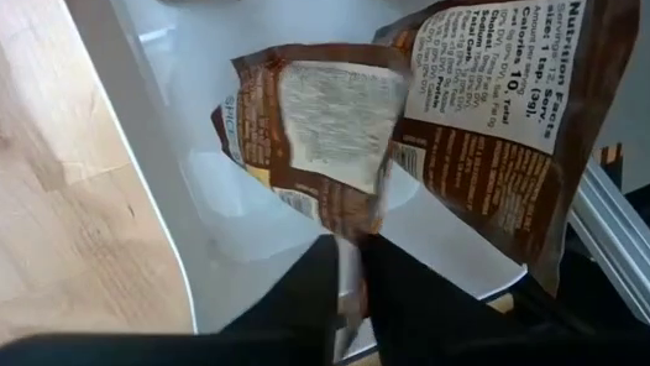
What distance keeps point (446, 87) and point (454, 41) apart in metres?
0.015

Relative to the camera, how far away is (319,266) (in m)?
0.083

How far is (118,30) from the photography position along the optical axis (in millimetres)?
163

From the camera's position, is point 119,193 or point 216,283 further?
point 216,283

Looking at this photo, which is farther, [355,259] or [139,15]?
[139,15]

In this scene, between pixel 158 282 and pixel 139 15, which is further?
pixel 158 282

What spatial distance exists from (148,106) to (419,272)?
0.475ft

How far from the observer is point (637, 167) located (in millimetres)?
278

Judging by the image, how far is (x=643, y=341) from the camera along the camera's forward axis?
0.114 ft

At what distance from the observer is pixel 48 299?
18.5 cm

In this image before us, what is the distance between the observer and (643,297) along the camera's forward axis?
18.3cm

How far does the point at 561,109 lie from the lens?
0.110m

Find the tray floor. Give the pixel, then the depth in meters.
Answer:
[210, 173], 0.191 meters

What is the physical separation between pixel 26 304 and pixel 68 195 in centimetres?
5.9

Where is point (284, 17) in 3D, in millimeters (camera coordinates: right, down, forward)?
(-18, -74, 181)

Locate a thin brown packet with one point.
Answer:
(321, 123)

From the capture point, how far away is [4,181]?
16.5 cm

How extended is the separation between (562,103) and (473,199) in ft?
0.130

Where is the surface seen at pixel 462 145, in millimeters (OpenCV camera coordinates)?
(46, -13, 136)
